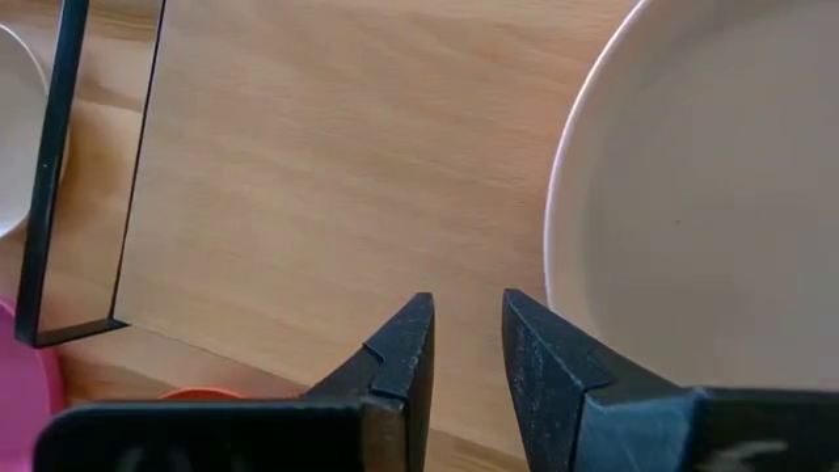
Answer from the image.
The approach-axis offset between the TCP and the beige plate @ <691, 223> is 3.3 cm.
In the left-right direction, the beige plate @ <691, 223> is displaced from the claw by 7.4 cm right.
